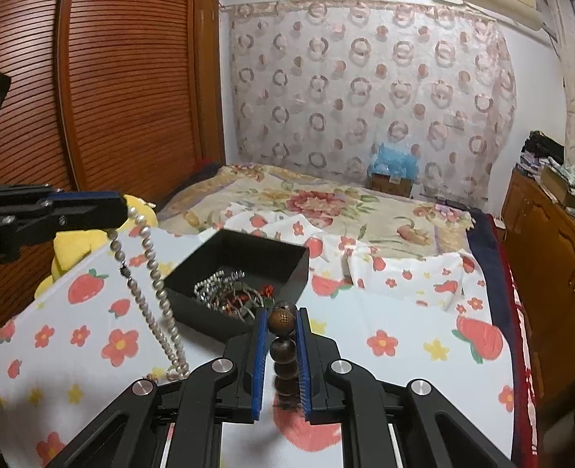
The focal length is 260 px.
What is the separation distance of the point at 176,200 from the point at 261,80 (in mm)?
1449

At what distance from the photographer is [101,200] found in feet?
0.370

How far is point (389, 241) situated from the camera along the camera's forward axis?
3.063 ft

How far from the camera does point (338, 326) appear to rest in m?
0.273

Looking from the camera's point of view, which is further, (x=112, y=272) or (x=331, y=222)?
(x=331, y=222)

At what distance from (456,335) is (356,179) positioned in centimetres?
192.7

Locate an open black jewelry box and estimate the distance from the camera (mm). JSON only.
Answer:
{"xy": [278, 263], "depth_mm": 327}

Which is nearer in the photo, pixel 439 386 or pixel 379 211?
pixel 439 386

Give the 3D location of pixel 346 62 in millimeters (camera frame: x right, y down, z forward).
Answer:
(446, -1291, 1607)

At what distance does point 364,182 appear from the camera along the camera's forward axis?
203.1 cm

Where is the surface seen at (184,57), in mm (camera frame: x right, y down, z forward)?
(-506, -900, 1008)

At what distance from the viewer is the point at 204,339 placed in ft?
0.845

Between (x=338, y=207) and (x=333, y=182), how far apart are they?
28.3 centimetres

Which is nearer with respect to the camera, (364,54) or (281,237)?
(281,237)

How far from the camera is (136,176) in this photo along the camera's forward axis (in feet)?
3.184

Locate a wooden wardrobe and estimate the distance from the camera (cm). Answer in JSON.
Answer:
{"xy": [123, 86], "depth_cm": 76.6}

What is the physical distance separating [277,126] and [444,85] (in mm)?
1397

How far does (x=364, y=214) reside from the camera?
1.106 metres

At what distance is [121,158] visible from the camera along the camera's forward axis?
34.46 inches

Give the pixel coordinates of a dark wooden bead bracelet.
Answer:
(283, 343)
